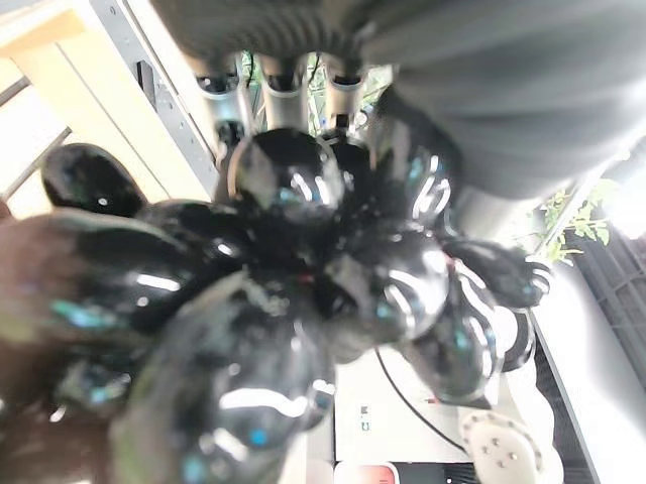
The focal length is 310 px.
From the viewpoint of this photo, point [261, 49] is 8 cm away.
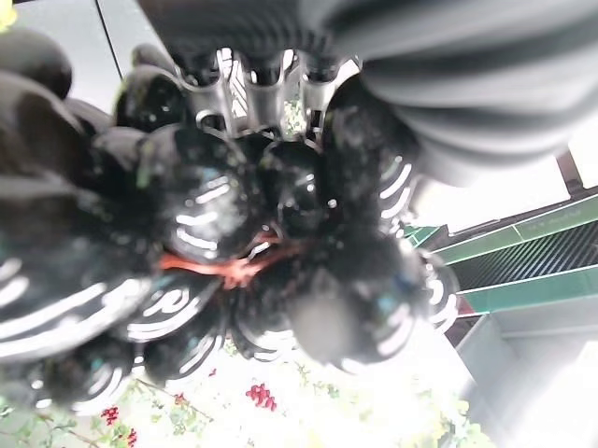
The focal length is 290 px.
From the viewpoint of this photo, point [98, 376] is 7 cm away.
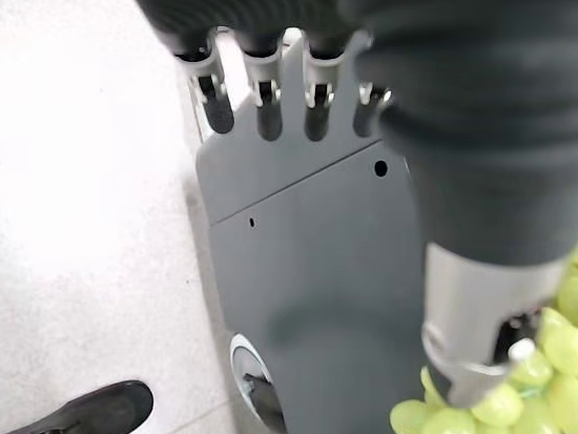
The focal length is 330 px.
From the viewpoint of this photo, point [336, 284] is 28 cm away.
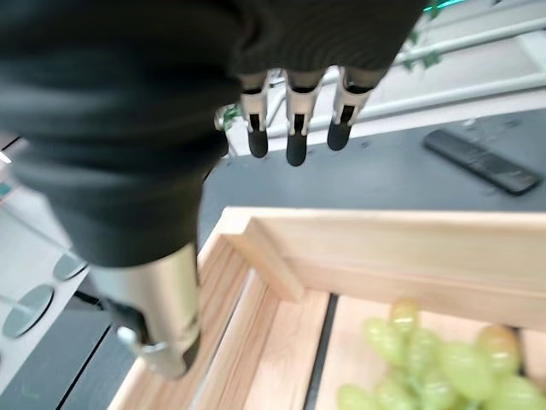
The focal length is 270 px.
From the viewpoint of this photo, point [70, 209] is 6 cm away.
